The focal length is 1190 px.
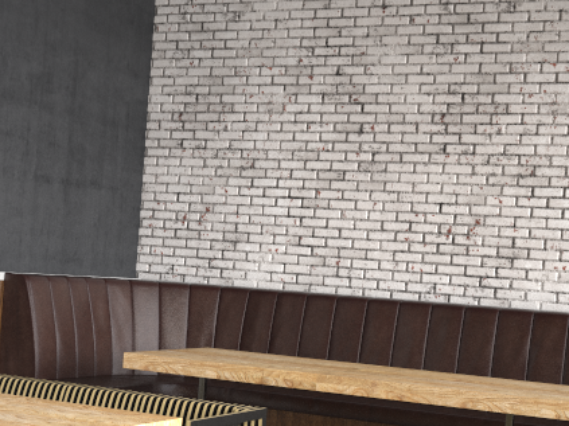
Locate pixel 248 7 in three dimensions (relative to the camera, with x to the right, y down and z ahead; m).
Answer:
(-0.27, -1.53, 8.94)

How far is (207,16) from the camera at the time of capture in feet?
29.8

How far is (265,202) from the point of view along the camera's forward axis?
8.76 m

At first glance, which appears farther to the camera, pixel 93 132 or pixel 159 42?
pixel 159 42

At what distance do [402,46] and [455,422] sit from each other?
2.78 meters

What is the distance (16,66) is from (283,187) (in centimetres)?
214

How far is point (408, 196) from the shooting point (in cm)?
832

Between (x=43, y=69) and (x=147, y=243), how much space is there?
1766 millimetres

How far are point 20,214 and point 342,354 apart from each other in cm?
232

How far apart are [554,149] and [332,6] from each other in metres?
1.93

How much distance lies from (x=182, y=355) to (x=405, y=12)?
3.14m

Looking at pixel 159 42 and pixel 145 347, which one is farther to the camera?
pixel 159 42

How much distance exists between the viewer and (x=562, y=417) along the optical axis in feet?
18.4

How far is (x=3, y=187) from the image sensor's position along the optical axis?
7645mm

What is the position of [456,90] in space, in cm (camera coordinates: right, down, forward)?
(117, -83, 823)

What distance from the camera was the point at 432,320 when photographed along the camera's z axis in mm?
7688

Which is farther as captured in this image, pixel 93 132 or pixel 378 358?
pixel 93 132

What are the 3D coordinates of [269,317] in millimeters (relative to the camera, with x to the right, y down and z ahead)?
(-102, 719, 8140)

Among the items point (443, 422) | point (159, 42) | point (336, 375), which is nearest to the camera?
point (336, 375)

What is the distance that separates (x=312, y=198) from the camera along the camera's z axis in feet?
28.3

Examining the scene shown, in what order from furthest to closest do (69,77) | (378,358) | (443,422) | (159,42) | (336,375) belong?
(159,42) > (69,77) > (378,358) > (443,422) > (336,375)

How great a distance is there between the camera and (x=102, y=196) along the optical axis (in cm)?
871

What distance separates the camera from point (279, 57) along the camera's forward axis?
882cm
